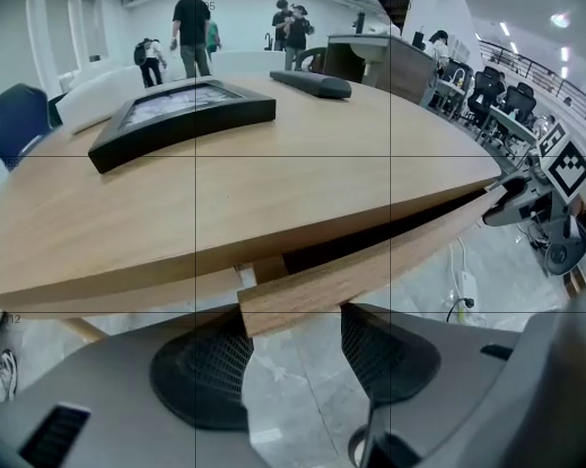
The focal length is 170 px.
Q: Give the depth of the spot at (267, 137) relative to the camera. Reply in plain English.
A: Along the camera's viewing axis, the spot at (267, 137) is 3.3 inches out.
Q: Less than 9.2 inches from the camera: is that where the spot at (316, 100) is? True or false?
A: true
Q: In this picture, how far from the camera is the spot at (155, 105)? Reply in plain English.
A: From the look of it, the spot at (155, 105) is 3.7 inches from the camera.
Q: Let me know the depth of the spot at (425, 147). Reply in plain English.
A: In camera coordinates, the spot at (425, 147) has a depth of 4.3 inches.
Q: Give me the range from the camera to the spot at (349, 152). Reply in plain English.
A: Relative to the camera, the spot at (349, 152) sits at a depth of 3.2 inches.
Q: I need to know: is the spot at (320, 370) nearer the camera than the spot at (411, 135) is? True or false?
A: false
